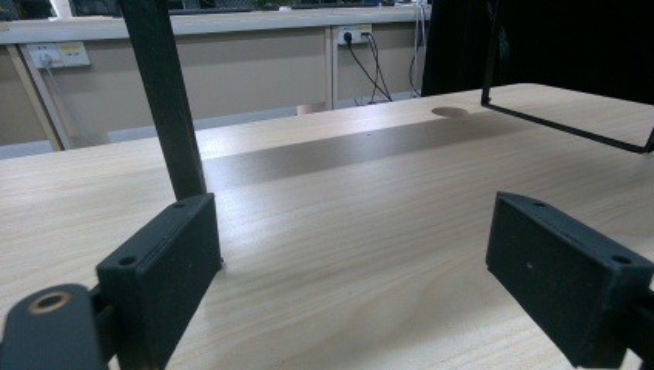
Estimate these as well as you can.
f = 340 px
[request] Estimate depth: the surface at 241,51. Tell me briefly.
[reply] Around 126.0 cm.
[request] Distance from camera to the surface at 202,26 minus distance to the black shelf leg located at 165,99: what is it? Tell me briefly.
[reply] The surface at 202,26 is farther by 97.4 cm.
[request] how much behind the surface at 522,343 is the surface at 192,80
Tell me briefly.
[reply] Roughly 107.2 cm.
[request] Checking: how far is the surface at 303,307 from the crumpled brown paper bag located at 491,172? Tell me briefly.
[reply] No crumpled brown paper bag in view, so I can't say.
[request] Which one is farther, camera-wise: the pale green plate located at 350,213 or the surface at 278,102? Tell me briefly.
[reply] There isn't a pale green plate in this view.
